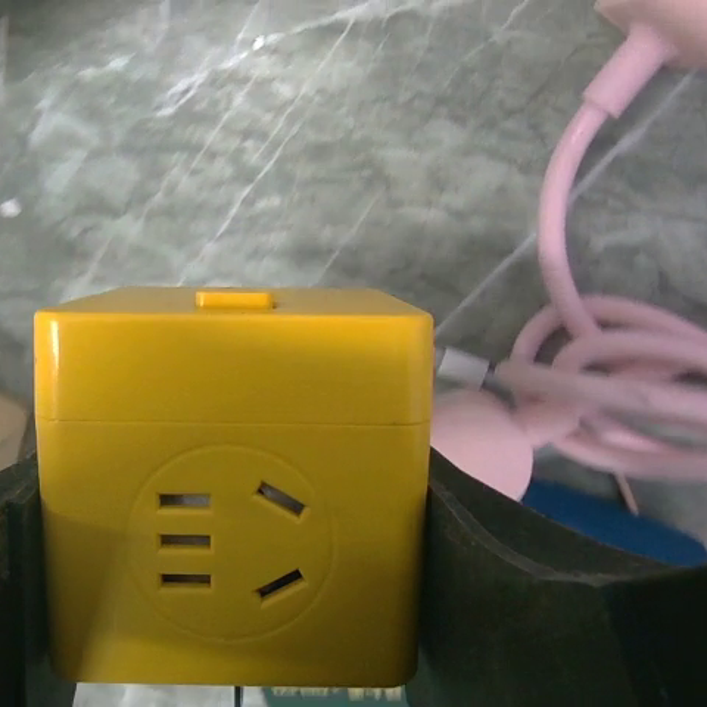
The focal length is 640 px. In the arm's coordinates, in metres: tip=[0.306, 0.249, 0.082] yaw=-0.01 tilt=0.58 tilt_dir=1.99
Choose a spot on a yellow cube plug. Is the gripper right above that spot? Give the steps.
Yellow cube plug: pixel (231, 488)
Going straight down, the gripper lands at: (246, 430)
Offset right in the image: about 0.014 m (measured in the arm's xy plane; from this camera angle, the point appears left of the landing spot)
Offset up in the image: about 0.016 m (measured in the arm's xy plane; from this camera angle, the point appears below the landing spot)
Image right, in the arm's axes = (cos(yaw), sin(yaw)) = (cos(-0.01), sin(-0.01)) = (1.000, -0.010)
Image up, in the arm's axes = (-sin(yaw), cos(yaw)) = (0.010, 1.000)
Move = offset right * image right + offset up * image up = 0.014 * (1.000, -0.010) + 0.016 * (0.010, 1.000) = (0.014, 0.016) m
Target = tip + move = (0.306, 0.249) + (0.014, 0.016) = (0.320, 0.265) m
Distance to move = sqrt(0.014^2 + 0.016^2) = 0.021 m
Lined up (within 0.02 m)? 0.021 >= 0.02, so no
